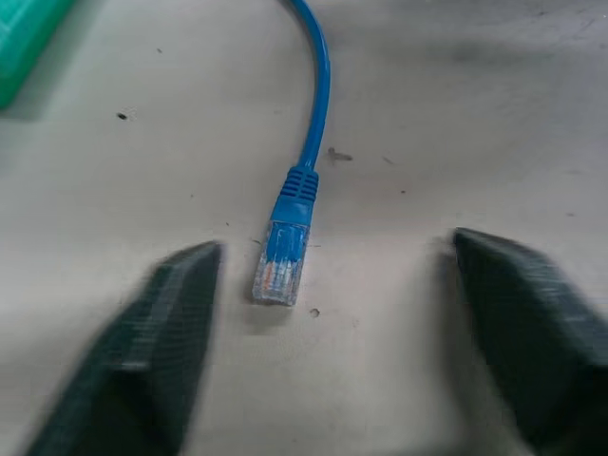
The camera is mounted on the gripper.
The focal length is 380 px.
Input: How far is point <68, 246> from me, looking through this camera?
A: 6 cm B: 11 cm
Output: B
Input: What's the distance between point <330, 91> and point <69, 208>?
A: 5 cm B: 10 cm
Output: B
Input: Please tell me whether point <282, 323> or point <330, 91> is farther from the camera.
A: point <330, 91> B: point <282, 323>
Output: A
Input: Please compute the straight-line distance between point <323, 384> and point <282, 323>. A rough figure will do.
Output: 2 cm
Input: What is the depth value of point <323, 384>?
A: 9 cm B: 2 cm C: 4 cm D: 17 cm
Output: A
